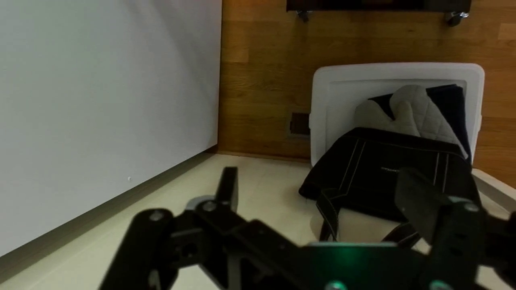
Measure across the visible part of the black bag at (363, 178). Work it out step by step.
Actual span ≈ 48.8 cm
Endpoints: (300, 194), (462, 155)
Span in the image = √((462 - 300)² + (194 - 155)²) = 167 px
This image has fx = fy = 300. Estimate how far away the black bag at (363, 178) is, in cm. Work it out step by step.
Depth = focal length · actual span / span in the image = 300 · 48.8 / 167 = 87.7 cm
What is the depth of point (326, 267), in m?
0.076
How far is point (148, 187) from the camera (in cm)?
93.6
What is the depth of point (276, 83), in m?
1.281
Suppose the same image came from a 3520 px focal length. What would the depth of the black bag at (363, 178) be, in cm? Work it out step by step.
Depth = focal length · actual span / span in the image = 3520 · 48.8 / 167 = 1028.6 cm
